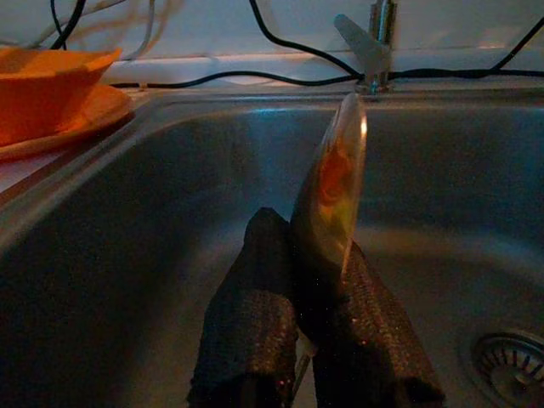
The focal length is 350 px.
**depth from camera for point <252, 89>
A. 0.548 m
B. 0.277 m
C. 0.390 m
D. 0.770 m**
C

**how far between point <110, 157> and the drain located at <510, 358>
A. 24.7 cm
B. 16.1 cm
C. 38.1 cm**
C

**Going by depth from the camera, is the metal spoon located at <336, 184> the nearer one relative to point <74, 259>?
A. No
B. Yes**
B

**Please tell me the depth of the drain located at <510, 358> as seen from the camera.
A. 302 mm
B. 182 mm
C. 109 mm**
A

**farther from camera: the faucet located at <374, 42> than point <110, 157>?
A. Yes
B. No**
A

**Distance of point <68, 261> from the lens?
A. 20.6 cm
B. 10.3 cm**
A

